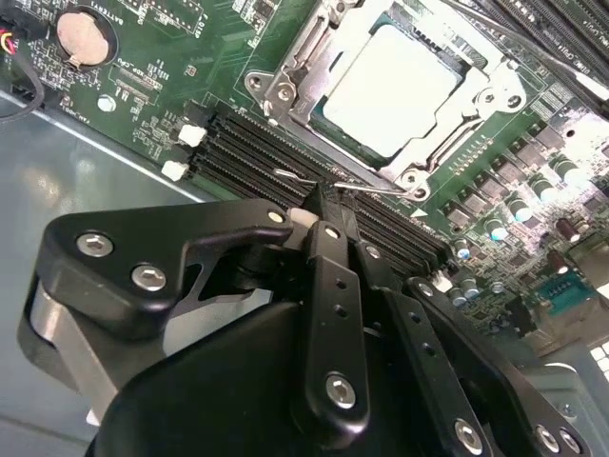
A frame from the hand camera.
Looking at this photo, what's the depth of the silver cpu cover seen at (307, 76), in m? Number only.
0.151
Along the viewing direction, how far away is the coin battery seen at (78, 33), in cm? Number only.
14.8
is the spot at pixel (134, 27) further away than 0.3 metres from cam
No.
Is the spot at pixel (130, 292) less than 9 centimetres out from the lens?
Yes.
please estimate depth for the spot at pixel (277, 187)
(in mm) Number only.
188
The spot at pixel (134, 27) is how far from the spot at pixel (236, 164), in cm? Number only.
6.9
